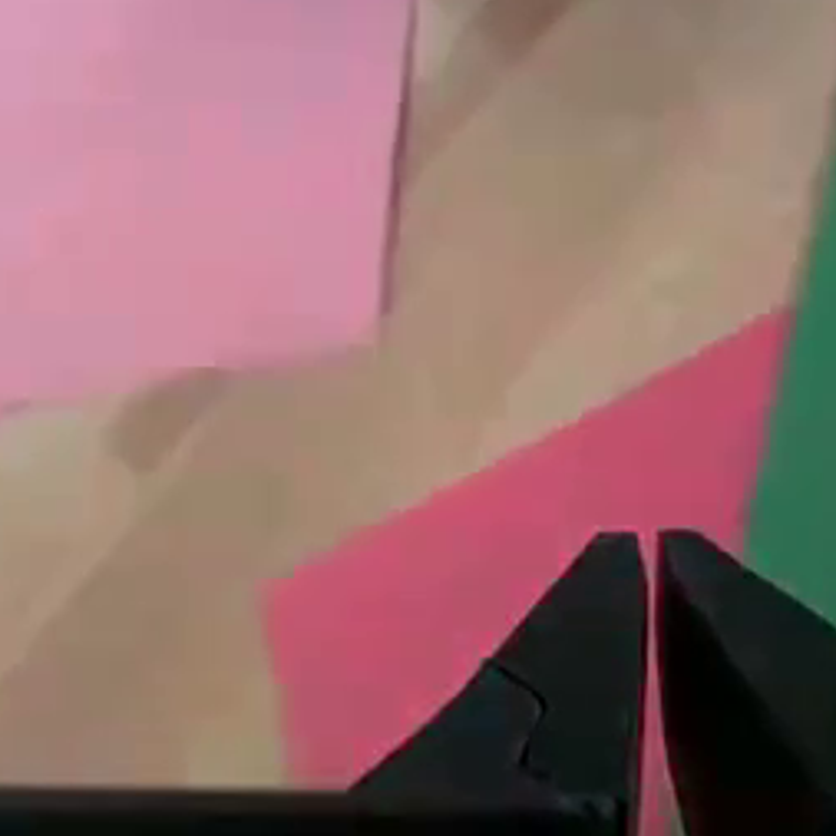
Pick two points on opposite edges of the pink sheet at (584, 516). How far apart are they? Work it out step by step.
Real size ≈ 7.9 cm
Endpoints: (285, 700), (769, 403)
Size in pixels = √((769 − 285)² + (700 − 403)²) = 568 px
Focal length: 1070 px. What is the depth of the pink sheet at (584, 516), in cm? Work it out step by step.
Depth = focal length × real size / size in pixels = 1070 × 7.9 / 568 = 14.9 cm
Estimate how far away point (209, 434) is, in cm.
17.5
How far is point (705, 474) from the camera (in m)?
0.144
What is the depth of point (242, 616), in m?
0.159
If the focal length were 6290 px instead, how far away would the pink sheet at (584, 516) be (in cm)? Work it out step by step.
Depth = focal length × real size / size in pixels = 6290 × 7.9 / 568 = 87.5 cm
